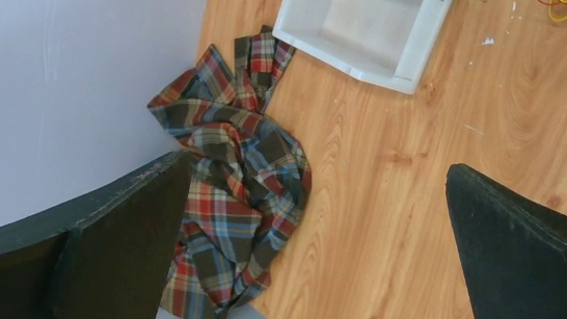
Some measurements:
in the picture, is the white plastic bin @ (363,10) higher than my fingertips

Yes.

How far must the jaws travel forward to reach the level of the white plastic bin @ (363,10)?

The white plastic bin @ (363,10): 37.3 cm.

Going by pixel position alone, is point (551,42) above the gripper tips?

Yes.

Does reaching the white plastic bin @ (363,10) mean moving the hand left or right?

Right, that's it.

